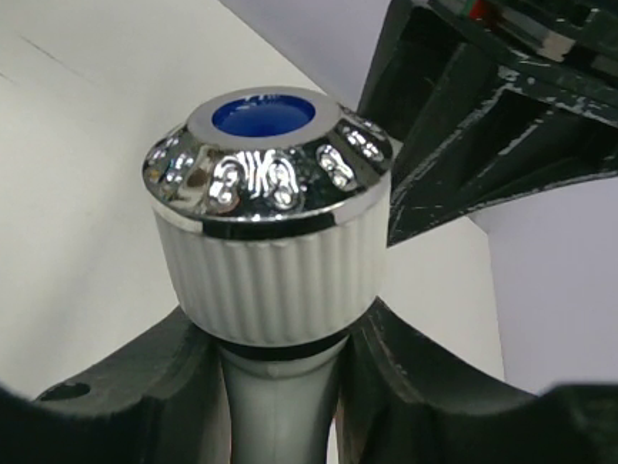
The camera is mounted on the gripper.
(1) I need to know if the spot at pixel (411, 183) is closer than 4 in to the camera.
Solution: no
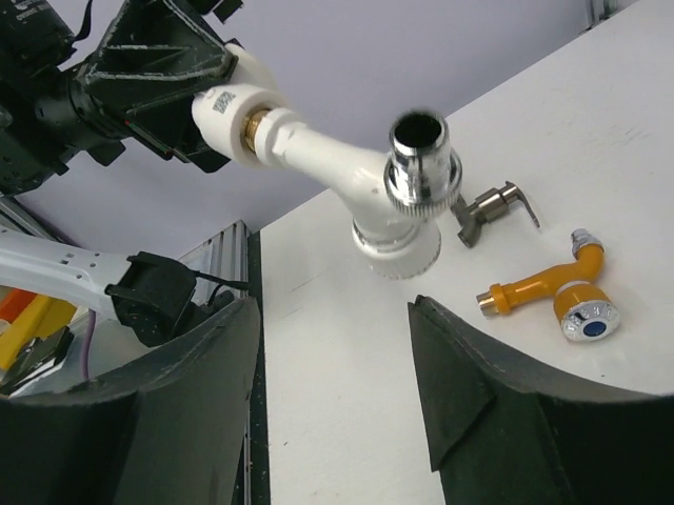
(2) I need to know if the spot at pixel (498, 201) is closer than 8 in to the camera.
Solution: no
